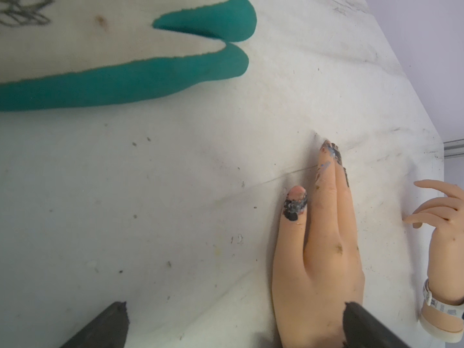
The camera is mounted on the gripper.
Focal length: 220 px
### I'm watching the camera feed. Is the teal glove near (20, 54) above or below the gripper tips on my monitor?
above

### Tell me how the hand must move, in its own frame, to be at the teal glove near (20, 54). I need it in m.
left 0.073 m, up 0.093 m, forward 0.022 m

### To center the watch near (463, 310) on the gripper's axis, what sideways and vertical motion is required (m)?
right 0.296 m, down 0.171 m

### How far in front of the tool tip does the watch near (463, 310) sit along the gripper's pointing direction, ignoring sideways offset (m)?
approx. 0.125 m

